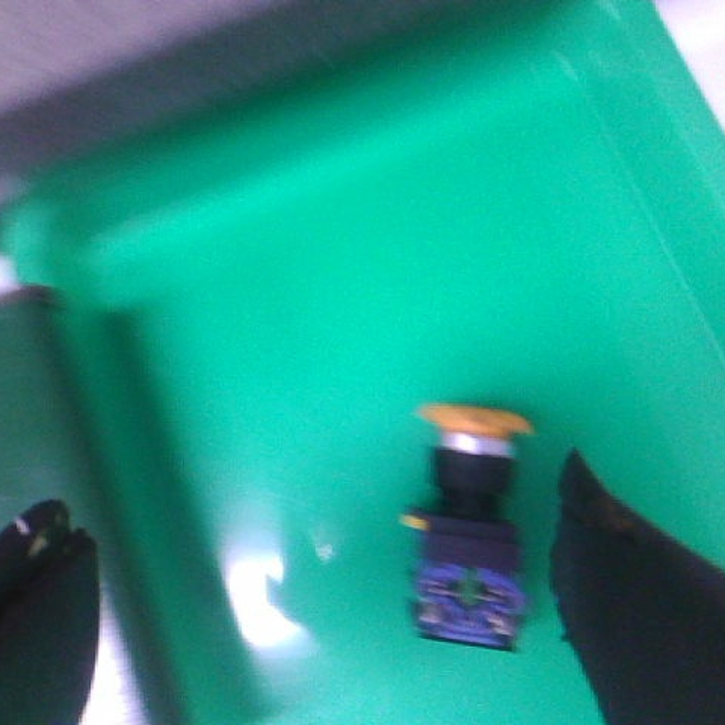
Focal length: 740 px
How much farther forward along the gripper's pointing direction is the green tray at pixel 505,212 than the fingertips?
approximately 195 mm
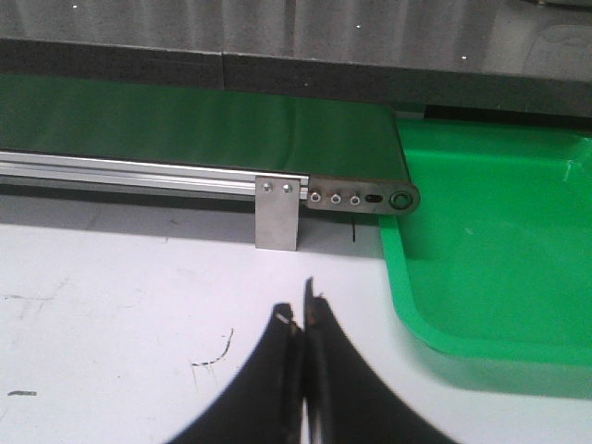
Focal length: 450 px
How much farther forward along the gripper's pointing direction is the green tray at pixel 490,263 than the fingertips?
approximately 230 mm
